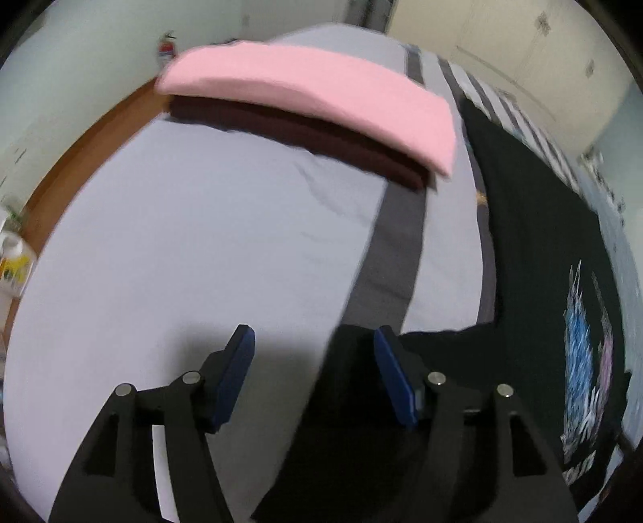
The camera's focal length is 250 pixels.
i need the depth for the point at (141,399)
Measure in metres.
0.060 metres
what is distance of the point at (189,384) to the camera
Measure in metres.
0.067 metres
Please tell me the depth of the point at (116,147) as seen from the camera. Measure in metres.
0.846 metres
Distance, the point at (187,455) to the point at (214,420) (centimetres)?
1.9 centimetres
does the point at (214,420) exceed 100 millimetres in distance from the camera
No
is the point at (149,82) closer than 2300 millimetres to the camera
Yes
